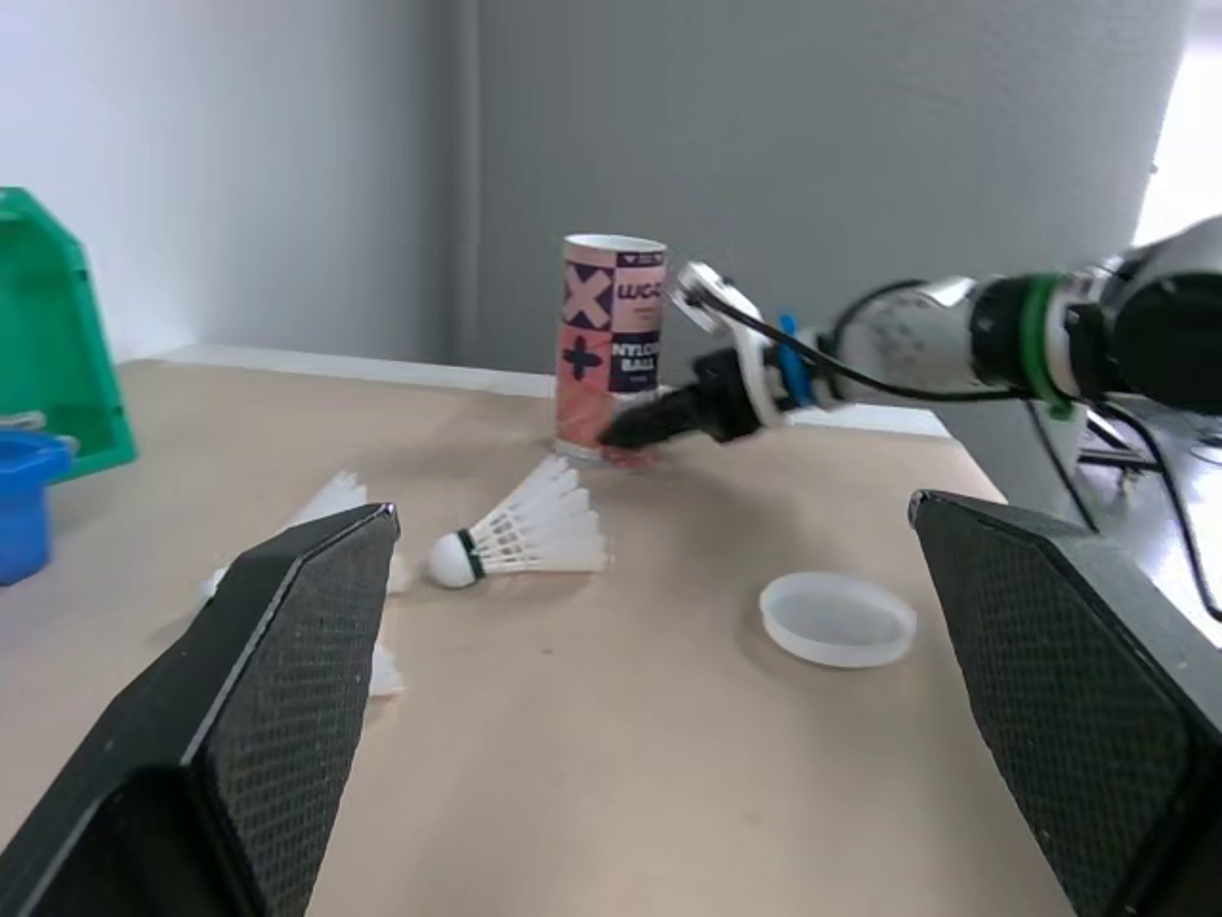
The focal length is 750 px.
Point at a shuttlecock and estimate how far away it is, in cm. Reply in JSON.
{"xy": [541, 530], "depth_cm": 36.0}
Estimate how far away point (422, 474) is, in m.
0.477
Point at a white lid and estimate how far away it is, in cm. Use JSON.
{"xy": [833, 619], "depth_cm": 33.3}
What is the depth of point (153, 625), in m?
0.308
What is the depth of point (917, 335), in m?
0.392
